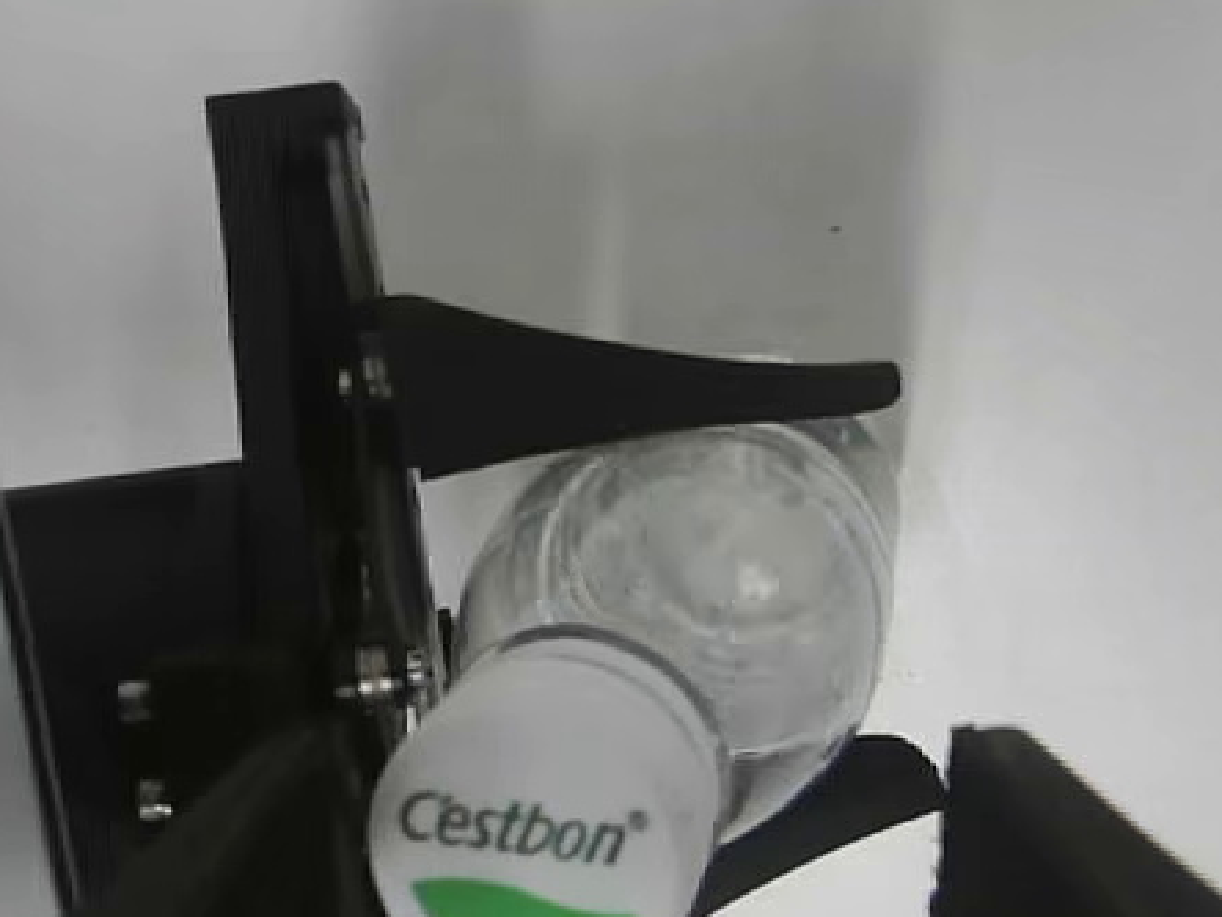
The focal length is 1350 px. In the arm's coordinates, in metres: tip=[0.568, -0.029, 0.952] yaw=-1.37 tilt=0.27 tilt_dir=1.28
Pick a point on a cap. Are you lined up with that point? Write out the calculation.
Cap: pixel (543, 857)
Where the gripper would land: (639, 833)
Gap right in the image ~ -0.009 m
Gap up in the image ~ -0.002 m
Image right, in the arm's axes = (cos(yaw), sin(yaw)) = (cos(-1.37), sin(-1.37)) = (0.199, -0.980)
Image up, in the arm's axes = (-sin(yaw), cos(yaw)) = (0.980, 0.199)
Move = gap right * image right + gap up * image up = -0.009 * (0.199, -0.980) + (-0.002) * (0.980, 0.199) = (-0.004, 0.008) m
Target = tip + move = (0.568, -0.029) + (-0.004, 0.008) = (0.564, -0.021) m
Distance to move = sqrt((-0.004)**2 + 0.008**2) = 0.009 m
Lined up (within 0.02 m)? 0.009 < 0.02, so yes
